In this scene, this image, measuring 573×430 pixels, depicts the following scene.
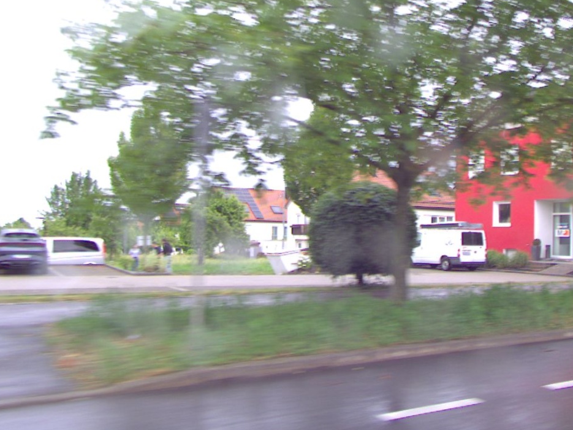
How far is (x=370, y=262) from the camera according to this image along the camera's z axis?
1408cm

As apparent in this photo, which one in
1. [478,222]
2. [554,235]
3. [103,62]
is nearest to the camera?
[103,62]

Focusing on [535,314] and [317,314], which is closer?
[317,314]

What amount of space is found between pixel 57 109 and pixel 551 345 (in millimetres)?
7052

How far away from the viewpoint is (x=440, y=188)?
32.3ft

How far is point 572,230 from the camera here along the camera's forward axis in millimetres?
30962

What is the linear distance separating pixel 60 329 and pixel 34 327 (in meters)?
0.46

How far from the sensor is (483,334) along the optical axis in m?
7.44

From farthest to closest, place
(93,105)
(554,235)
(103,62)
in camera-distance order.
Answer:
(554,235)
(93,105)
(103,62)

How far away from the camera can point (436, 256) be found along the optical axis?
30.4 meters

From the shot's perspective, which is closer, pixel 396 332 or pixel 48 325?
pixel 396 332

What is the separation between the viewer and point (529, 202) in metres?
31.7

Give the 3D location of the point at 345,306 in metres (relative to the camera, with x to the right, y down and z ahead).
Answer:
(0.77, 1.13, 7.77)

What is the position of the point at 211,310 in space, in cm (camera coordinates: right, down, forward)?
(-92, 113, 742)

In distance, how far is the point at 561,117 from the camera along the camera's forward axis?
917 centimetres

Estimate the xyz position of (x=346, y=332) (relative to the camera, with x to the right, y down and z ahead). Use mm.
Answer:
(692, 1299, 6903)

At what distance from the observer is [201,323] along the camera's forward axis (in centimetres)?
638

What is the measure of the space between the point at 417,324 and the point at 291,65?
341 cm

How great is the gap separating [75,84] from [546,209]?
2953 cm

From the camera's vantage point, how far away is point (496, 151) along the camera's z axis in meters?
9.72

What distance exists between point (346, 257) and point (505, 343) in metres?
6.58

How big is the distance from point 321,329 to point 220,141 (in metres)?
2.44

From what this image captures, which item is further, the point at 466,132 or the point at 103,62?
the point at 466,132
